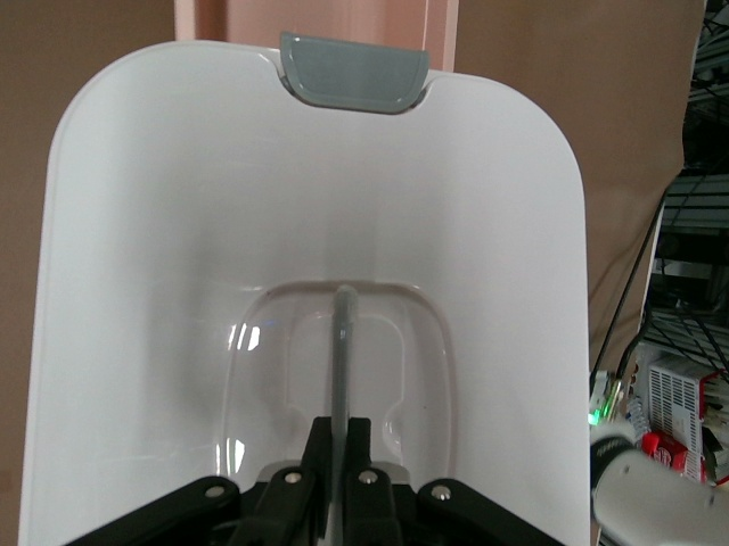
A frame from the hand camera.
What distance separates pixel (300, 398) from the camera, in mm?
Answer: Somewhere near 190 mm.
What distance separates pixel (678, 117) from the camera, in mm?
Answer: Somewhere near 732 mm.
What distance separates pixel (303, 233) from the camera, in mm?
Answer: Somewhere near 189 mm.
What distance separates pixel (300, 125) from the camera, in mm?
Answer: Somewhere near 179 mm.
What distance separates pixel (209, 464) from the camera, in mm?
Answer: Somewhere near 179 mm.
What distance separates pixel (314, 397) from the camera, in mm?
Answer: Somewhere near 191 mm.
